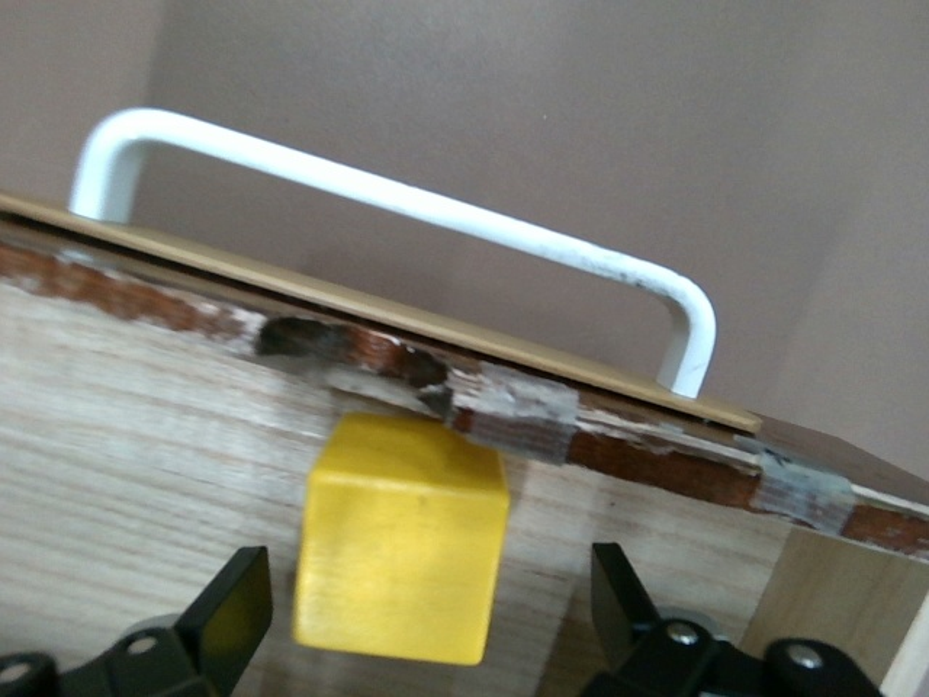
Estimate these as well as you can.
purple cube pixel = Can't see any purple cube
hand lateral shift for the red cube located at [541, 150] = Not in this picture
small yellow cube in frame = 1
